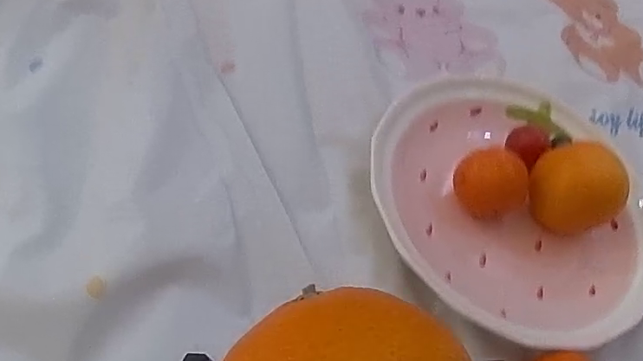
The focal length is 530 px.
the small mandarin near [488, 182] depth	29.6 cm.
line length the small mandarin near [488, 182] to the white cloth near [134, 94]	21.8 cm.
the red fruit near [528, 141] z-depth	32.8 cm.
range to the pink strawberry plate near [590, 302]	29.7 cm.
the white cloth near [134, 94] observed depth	30.2 cm.
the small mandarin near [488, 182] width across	4.5 cm.
